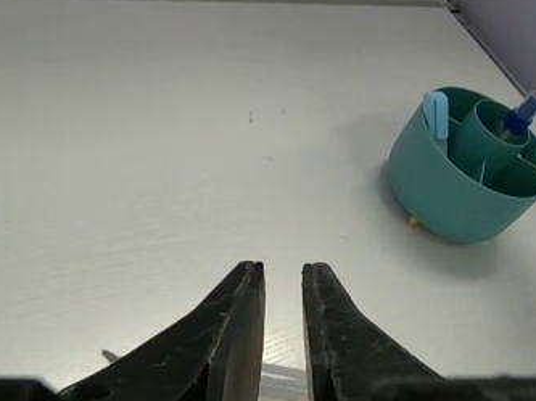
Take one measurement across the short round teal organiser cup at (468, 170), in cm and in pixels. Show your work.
Real size ≈ 13.6 cm
Edge pixels: (413, 115), (515, 217)
Size in pixels = √((515 - 413)² + (217 - 115)²) = 144 px
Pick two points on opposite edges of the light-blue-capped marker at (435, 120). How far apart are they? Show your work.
Real size ≈ 4.8 cm
Edge pixels: (435, 90), (435, 140)
Size in pixels = 140 - 90 = 50 px
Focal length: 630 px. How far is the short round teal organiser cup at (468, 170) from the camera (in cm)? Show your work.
Distance = focal length · real size / size in pixels = 630 · 13.6 / 144 = 59.5 cm
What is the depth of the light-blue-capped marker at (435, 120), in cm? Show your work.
Distance = focal length · real size / size in pixels = 630 · 4.8 / 50 = 60.5 cm
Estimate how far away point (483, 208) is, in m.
0.578
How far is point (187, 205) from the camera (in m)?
0.539
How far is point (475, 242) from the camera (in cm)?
62.6
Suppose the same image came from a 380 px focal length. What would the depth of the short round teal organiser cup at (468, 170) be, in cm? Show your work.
Distance = focal length · real size / size in pixels = 380 · 13.6 / 144 = 35.9 cm
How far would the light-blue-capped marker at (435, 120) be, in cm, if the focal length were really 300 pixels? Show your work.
Distance = focal length · real size / size in pixels = 300 · 4.8 / 50 = 28.8 cm
